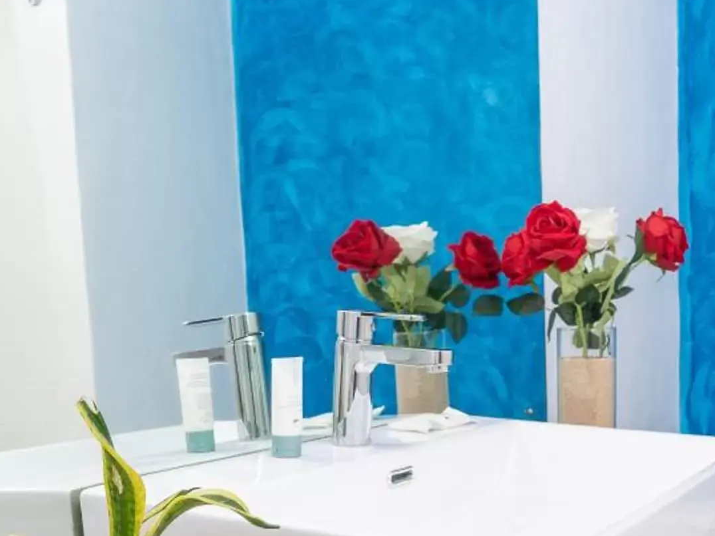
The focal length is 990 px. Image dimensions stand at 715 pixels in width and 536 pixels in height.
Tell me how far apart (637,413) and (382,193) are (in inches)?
34.6

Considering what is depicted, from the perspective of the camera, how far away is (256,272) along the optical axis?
1231 mm

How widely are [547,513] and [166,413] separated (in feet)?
1.51

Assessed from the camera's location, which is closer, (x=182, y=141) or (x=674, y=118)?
(x=182, y=141)

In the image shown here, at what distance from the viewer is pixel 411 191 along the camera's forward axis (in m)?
1.42

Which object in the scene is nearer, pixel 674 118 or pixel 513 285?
pixel 513 285

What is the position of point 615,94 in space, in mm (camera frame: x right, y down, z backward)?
(508, -332, -1956)

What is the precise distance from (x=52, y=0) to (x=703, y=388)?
178 centimetres

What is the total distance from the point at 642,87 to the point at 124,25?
134cm

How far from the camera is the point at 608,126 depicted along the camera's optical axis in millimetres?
1917

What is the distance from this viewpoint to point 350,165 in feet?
4.41

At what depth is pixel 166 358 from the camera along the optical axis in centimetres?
110

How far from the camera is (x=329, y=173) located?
1.32 meters

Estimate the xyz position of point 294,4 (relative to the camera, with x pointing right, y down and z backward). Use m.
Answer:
(-0.07, -0.31, -1.28)

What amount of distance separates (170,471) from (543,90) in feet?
3.01

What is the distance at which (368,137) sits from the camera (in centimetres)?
136

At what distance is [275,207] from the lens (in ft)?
4.10

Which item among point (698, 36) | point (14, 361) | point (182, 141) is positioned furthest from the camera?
point (698, 36)

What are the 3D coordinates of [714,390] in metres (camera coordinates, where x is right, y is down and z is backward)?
(0.85, 0.29, -2.27)

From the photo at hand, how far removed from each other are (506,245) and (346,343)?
29cm

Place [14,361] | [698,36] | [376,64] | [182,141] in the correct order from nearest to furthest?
[14,361] → [182,141] → [376,64] → [698,36]

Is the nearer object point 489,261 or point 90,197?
point 90,197

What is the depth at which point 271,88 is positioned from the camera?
4.09 feet
